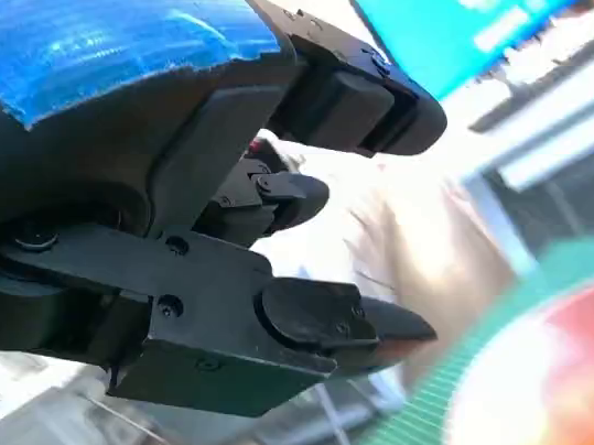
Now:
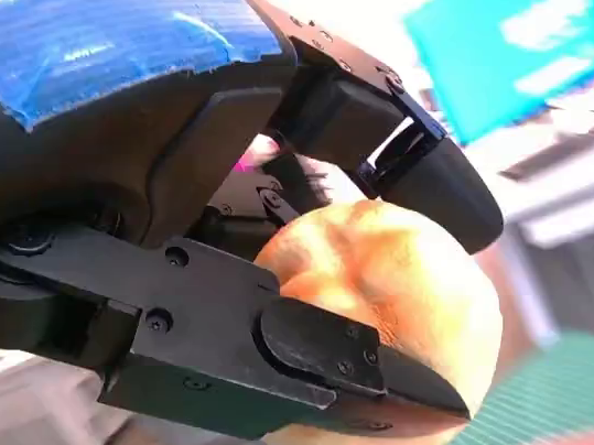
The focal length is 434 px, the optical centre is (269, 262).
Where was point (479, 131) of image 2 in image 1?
[443, 91]
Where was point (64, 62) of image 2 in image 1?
moved
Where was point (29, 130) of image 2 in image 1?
on the gripper
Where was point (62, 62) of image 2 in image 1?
moved
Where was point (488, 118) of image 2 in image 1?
[446, 80]
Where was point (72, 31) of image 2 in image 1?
moved
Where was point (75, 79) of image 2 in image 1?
moved
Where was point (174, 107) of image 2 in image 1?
on the gripper
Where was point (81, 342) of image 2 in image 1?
on the gripper
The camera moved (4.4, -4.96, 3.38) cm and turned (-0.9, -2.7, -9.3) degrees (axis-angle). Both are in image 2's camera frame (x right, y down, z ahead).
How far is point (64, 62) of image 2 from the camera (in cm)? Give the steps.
Match in image 1: it moved, so can't triangulate
Depth by eye ≈ 5.4 cm
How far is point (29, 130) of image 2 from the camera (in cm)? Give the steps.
Match in image 1: it moves with the camera, so can't triangulate
Depth by eye ≈ 5.3 cm
